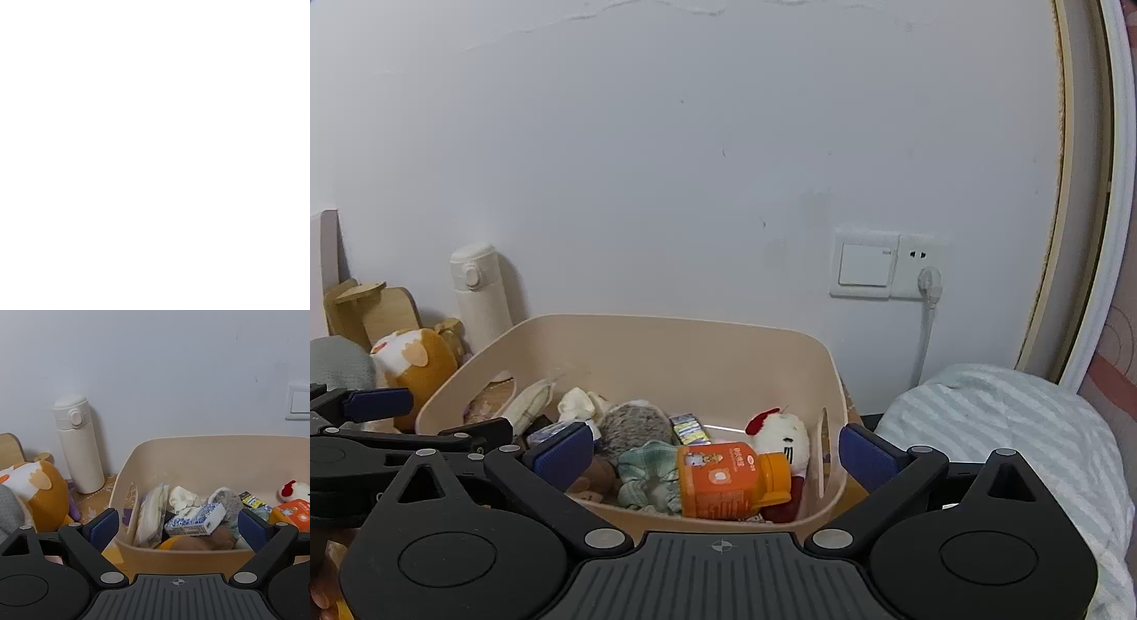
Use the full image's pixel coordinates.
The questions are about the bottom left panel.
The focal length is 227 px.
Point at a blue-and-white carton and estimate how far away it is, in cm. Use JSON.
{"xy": [194, 521], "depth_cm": 24.3}
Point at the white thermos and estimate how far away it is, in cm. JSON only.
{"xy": [80, 444], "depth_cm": 36.1}
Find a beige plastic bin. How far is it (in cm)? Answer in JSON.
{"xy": [228, 453], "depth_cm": 34.6}
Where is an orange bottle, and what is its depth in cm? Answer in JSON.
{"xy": [299, 514], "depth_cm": 25.6}
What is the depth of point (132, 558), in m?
0.175
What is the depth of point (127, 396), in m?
0.404
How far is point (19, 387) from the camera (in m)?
0.342
